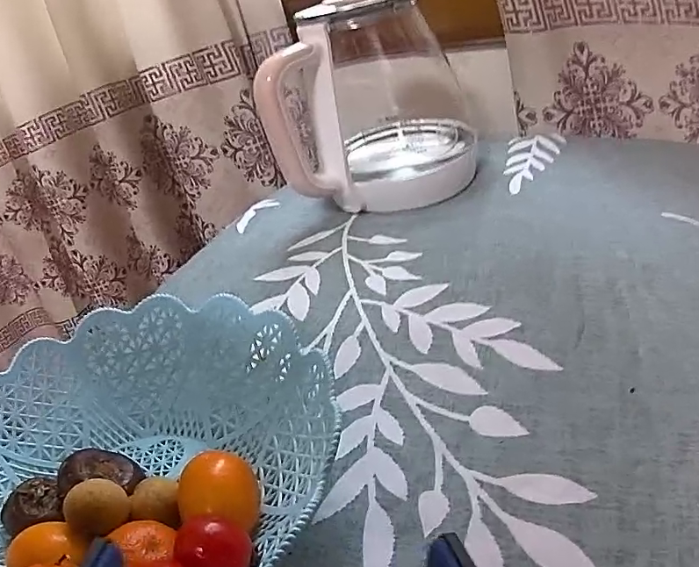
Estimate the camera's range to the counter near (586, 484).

Approximately 203 mm.

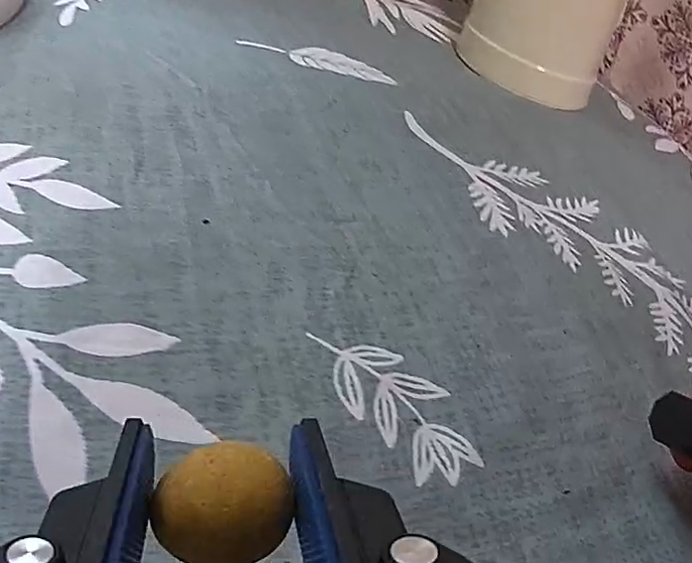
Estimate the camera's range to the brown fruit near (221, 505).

Approximately 101 mm.

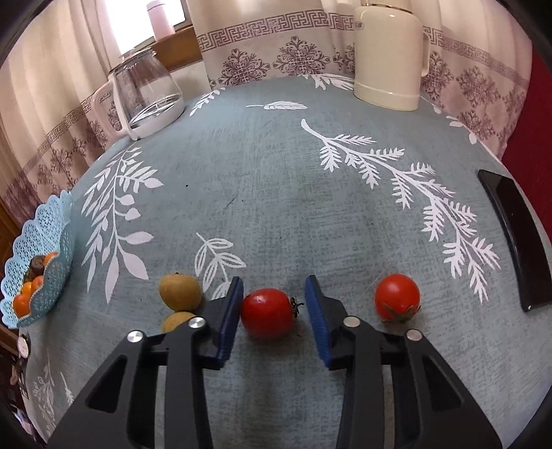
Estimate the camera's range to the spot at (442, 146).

Approximately 191 mm.

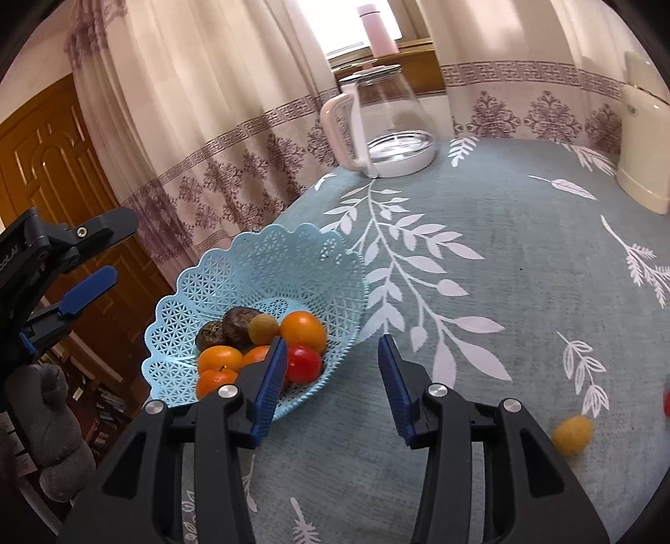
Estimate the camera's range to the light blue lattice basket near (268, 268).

Approximately 284 mm.

